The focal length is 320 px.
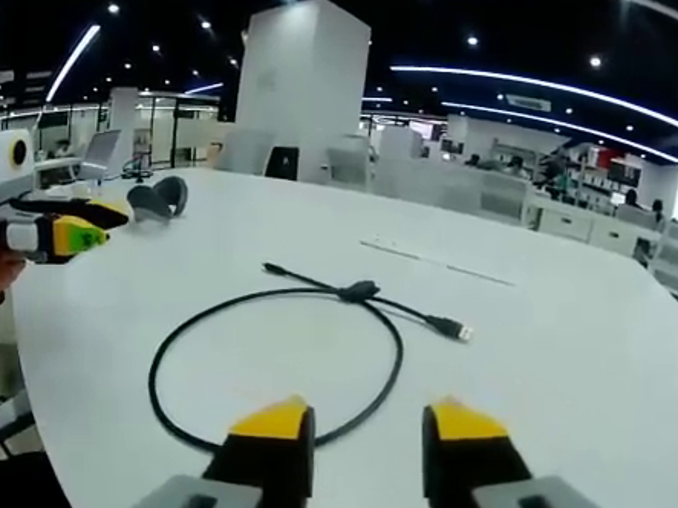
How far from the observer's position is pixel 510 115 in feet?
18.44

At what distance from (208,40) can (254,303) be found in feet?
18.18

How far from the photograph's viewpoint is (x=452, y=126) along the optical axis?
6.00 metres

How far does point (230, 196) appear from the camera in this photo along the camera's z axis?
106.0 cm

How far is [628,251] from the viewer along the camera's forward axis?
1.67 metres

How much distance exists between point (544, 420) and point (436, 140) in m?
6.48

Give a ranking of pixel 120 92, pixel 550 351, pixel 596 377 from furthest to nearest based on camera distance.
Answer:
1. pixel 120 92
2. pixel 550 351
3. pixel 596 377

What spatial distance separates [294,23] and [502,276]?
3.50 m

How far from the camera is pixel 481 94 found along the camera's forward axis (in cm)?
542.5

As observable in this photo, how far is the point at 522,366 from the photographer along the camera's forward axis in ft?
0.92

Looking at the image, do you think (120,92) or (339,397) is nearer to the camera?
(339,397)

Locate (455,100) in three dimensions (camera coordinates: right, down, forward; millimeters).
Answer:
(2269, -3075, 5594)

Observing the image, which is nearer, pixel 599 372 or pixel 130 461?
pixel 130 461

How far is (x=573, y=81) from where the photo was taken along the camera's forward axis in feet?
12.59

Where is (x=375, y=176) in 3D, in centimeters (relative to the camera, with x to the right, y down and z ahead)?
(15.4, -32.9, 134.1)

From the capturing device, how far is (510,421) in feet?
0.69

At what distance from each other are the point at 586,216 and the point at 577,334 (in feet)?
7.14

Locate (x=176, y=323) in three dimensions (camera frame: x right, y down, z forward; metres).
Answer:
(-0.176, 0.075, 0.311)

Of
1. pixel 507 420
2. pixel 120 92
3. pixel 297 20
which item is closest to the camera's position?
pixel 507 420

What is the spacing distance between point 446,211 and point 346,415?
1.04m

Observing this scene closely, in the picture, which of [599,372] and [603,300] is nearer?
[599,372]

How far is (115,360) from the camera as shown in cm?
23.4

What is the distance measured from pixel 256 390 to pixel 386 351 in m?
0.13
